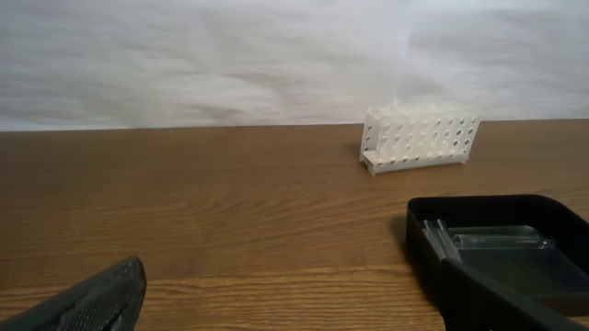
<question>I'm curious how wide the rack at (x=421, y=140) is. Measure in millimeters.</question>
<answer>Around 102 millimeters.</answer>
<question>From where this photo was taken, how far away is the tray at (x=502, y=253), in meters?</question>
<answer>Around 0.332 meters.</answer>
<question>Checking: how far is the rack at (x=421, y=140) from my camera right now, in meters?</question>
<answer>Around 0.463 meters.</answer>
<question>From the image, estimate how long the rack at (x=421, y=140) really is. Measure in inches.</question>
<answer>Around 7.3 inches.</answer>
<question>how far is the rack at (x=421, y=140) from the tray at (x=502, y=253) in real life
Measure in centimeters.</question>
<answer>Around 19.4 centimeters.</answer>
